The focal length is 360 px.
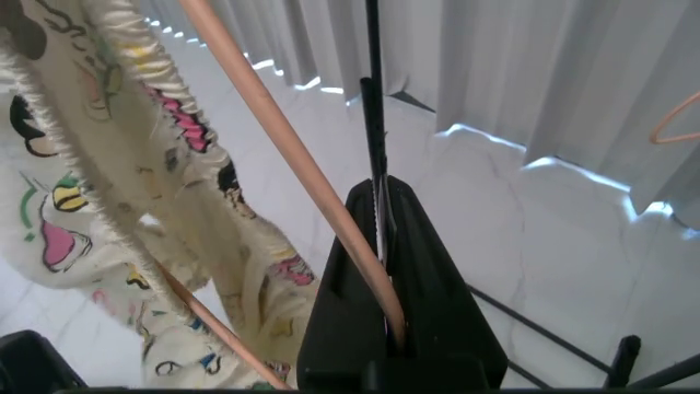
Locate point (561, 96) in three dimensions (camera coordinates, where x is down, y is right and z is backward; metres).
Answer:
(-0.365, 0.771, -1.253)

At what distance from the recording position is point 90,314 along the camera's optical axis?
1.281 m

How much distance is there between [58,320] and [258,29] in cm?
168.0

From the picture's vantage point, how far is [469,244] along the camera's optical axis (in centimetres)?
127.5

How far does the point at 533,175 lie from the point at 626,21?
0.595 metres

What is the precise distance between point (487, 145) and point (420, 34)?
55.7 centimetres

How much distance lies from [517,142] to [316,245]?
96.7 cm

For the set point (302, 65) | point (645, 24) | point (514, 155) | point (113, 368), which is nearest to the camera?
point (645, 24)

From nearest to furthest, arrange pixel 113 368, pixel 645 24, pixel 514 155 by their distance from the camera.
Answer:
pixel 645 24, pixel 113 368, pixel 514 155

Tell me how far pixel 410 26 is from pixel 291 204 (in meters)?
0.913

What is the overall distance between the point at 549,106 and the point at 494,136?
30.5 cm

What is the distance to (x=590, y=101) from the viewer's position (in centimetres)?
121.7

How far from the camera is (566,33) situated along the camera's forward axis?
3.578 feet

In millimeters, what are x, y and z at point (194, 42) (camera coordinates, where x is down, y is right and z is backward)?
(-1114, -1086, -2498)

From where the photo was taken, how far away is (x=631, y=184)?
1295mm

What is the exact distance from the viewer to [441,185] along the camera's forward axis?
1.459 m

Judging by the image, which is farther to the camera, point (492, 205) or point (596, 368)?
point (492, 205)

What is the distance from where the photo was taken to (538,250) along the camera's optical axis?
1224 millimetres

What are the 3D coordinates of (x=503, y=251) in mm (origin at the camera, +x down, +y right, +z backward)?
(185, 553, -1240)

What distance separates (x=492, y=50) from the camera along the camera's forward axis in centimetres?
131.6

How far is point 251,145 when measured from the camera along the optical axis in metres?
1.776

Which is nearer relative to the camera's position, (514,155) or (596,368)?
(596,368)
